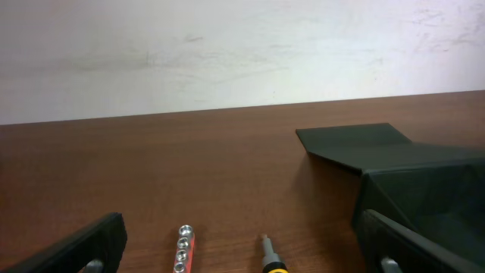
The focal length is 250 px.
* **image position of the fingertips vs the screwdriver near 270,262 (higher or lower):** higher
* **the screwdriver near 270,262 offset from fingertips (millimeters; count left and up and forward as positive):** [-27, -143, 91]
